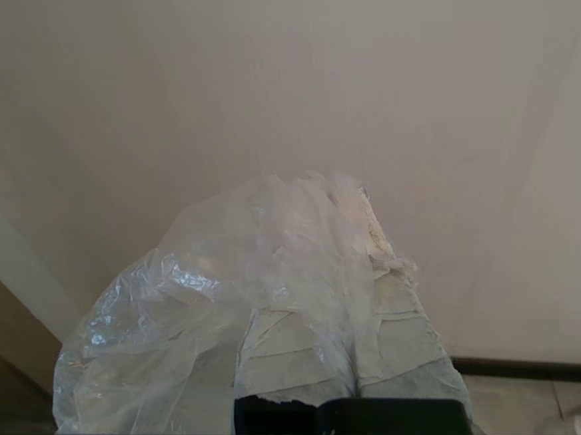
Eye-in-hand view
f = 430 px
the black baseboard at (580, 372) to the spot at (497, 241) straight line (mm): 385
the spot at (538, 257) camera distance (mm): 537
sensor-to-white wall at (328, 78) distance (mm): 401
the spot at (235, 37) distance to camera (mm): 384
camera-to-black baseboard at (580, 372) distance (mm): 720
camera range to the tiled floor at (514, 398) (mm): 702
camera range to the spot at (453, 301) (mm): 620
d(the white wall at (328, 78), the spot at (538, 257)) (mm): 355
